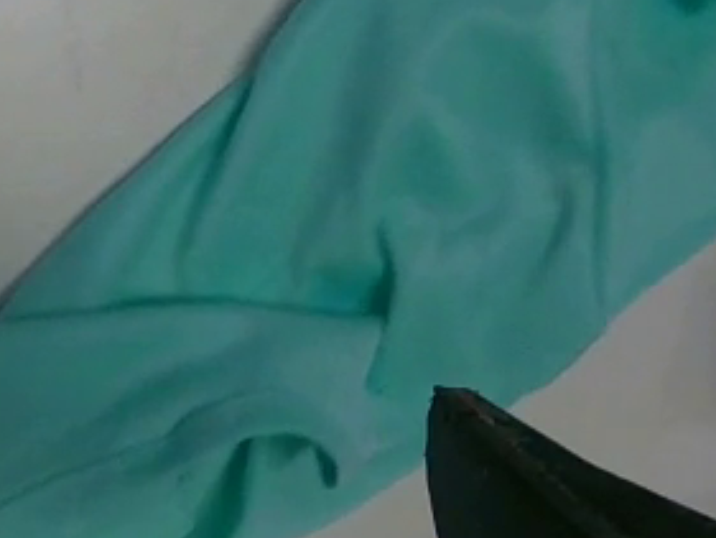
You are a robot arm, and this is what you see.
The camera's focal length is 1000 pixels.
### closer one? the point at (661, 304) / the shirt @ (403, 286)
The shirt @ (403, 286)

### For this image, is the camera closer to the point at (663, 123) or not, when compared with the point at (551, 531)? Write 1 for yes and 0 for no.
0

### Tell me the distance from the viewpoint to the point at (72, 444).
0.293 metres

